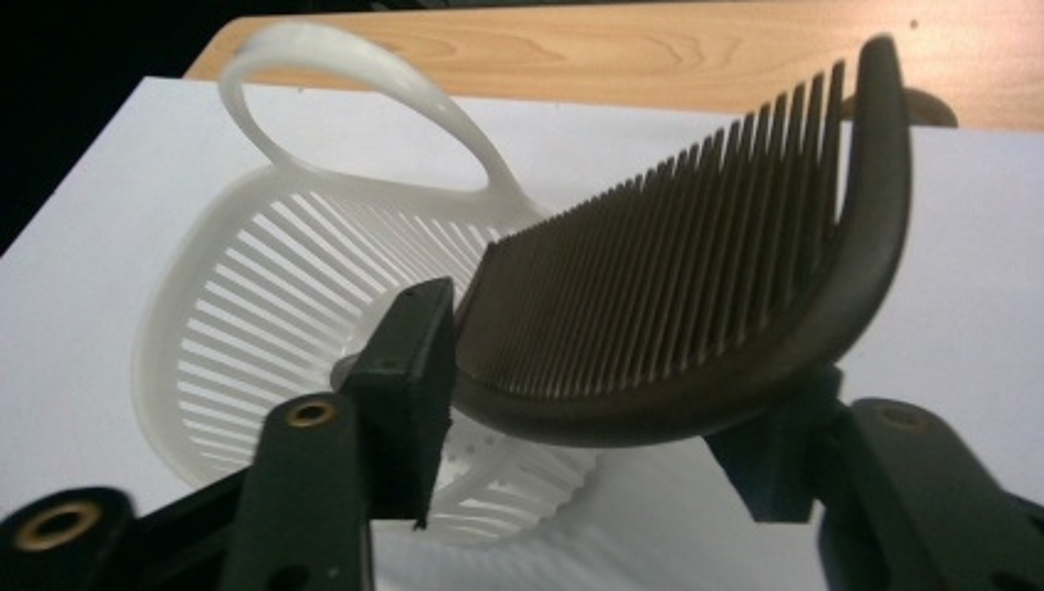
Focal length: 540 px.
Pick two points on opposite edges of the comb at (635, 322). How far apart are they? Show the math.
True size ≈ 7.1 cm
Opposite edges: (469, 412), (909, 176)
Size in pixels = sqrt((909 - 469)^2 + (412 - 176)^2) = 499 px
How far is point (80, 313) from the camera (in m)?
0.34
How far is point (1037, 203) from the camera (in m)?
0.18
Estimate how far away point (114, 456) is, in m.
0.27
